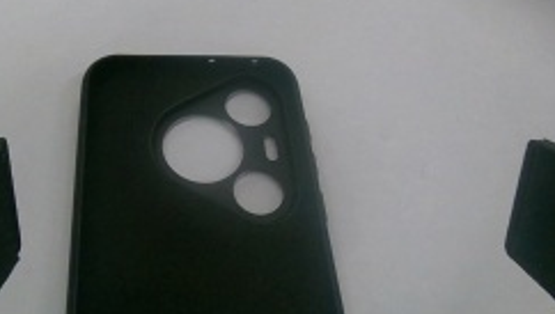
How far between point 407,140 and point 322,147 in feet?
0.114

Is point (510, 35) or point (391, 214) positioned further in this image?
point (510, 35)

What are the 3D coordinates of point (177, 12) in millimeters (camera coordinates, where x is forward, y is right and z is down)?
(207, -43, -62)

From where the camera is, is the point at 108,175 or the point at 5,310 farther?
the point at 108,175

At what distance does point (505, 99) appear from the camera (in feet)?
0.731

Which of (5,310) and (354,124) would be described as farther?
(354,124)

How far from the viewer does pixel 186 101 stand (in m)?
0.180

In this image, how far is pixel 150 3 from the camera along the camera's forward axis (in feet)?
0.677

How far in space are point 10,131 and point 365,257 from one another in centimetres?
12.7

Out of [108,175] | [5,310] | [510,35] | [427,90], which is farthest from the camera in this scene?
[510,35]

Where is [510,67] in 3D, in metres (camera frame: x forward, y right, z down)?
(0.235, 0.101, -0.040)

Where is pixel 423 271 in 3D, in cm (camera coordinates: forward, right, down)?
(17.1, 4.7, 3.7)

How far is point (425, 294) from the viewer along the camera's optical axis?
16.6cm

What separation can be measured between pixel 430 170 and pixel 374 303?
5.9 cm

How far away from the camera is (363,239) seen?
17.1 centimetres

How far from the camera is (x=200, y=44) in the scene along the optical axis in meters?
0.200

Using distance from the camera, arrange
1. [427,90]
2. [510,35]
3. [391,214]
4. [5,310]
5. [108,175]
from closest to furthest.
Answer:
[5,310] → [108,175] → [391,214] → [427,90] → [510,35]

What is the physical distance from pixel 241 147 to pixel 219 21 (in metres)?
0.064

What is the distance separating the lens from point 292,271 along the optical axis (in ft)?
0.516

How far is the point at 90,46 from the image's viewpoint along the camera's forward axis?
187mm

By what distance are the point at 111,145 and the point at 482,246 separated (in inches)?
5.19

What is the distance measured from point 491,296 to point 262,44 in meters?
0.124

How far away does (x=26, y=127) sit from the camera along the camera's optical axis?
16.2 centimetres
